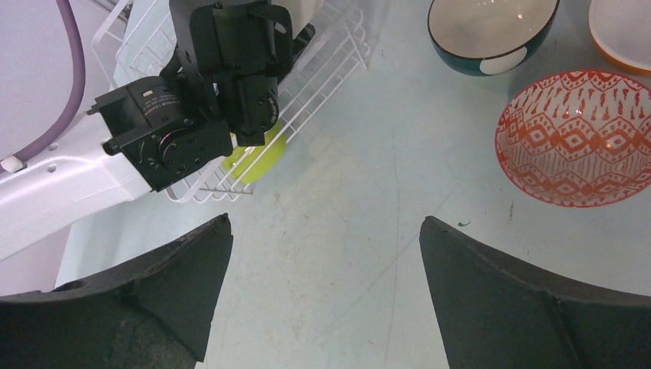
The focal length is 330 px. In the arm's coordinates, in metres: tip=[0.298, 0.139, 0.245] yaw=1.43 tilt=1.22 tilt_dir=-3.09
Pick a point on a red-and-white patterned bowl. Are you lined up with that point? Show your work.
Red-and-white patterned bowl: pixel (573, 134)
Going straight down, the gripper lands at: (428, 255)
Offset right in the picture ≈ 0.142 m
Offset up in the picture ≈ 0.100 m
Picture right, in the arm's axes = (cos(yaw), sin(yaw)) = (cos(1.43), sin(1.43)) = (0.140, 0.990)
Picture up, in the arm's axes = (-sin(yaw), cos(yaw)) = (-0.990, 0.140)
Move = offset right × picture right + offset up × picture up = 0.142 × (0.140, 0.990) + 0.100 × (-0.990, 0.140) = (-0.079, 0.155) m
Target = tip + move = (0.298, 0.139) + (-0.079, 0.155) = (0.219, 0.294) m
Distance to move = √((-0.079)² + 0.155²) = 0.174 m
Lined up (within 0.02 m)? 0.174 ≥ 0.02, so no
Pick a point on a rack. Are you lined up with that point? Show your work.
Rack: pixel (338, 50)
Going straight down, the gripper lands at: (428, 255)
Offset right in the picture ≈ -0.097 m
Offset up in the picture ≈ 0.283 m
Picture right, in the arm's axes = (cos(yaw), sin(yaw)) = (cos(1.43), sin(1.43)) = (0.140, 0.990)
Picture up, in the arm's axes = (-sin(yaw), cos(yaw)) = (-0.990, 0.140)
Move = offset right × picture right + offset up × picture up = -0.097 × (0.140, 0.990) + 0.283 × (-0.990, 0.140) = (-0.294, -0.056) m
Target = tip + move = (0.298, 0.139) + (-0.294, -0.056) = (0.004, 0.083) m
Distance to move = √((-0.294)² + (-0.056)²) = 0.299 m
Lined up (within 0.02 m)? 0.299 ≥ 0.02, so no
